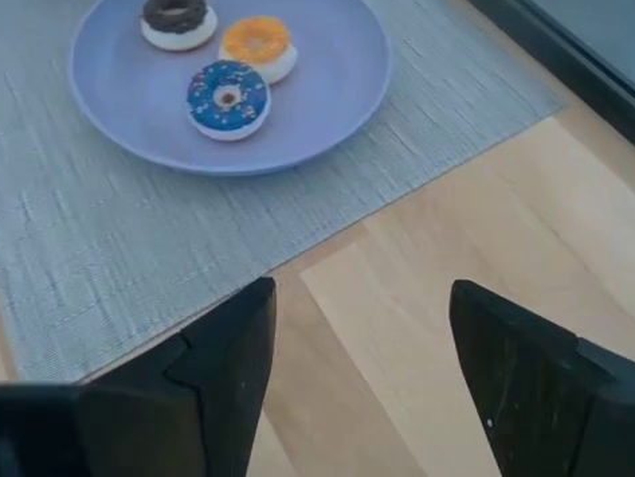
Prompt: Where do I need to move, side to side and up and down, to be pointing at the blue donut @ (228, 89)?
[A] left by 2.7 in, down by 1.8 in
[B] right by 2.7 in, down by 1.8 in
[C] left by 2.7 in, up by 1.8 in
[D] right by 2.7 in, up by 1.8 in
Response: [C] left by 2.7 in, up by 1.8 in

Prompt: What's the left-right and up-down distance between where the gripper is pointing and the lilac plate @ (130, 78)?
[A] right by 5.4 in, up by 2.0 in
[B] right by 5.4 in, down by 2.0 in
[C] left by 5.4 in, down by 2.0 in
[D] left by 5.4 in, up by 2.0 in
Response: [D] left by 5.4 in, up by 2.0 in

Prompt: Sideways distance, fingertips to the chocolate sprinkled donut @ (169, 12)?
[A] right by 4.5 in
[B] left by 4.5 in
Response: [B] left by 4.5 in

